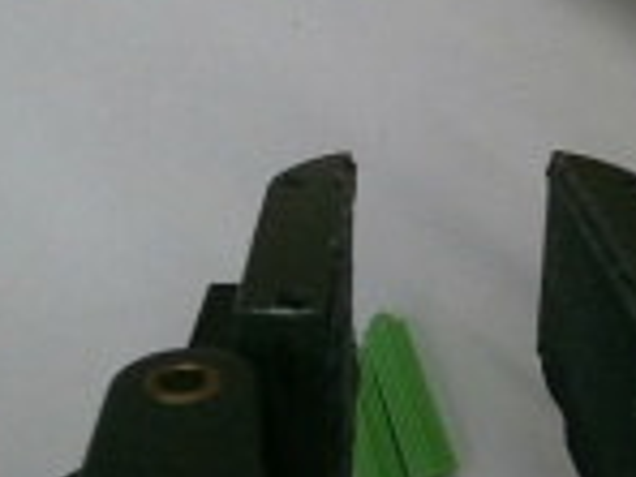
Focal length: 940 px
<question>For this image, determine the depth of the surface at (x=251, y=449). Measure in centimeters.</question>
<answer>6.5 centimetres</answer>
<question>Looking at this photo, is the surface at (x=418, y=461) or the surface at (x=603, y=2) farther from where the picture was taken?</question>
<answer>The surface at (x=603, y=2)</answer>
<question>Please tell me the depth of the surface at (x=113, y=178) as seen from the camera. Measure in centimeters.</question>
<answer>15.9 centimetres</answer>
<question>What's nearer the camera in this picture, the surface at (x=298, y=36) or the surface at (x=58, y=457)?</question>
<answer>The surface at (x=58, y=457)</answer>
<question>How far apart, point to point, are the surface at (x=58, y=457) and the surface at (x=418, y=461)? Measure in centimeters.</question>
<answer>5.3 centimetres</answer>
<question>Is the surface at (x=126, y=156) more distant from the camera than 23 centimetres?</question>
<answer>No</answer>
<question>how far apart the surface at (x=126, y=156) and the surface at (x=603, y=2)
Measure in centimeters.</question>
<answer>8.9 centimetres</answer>
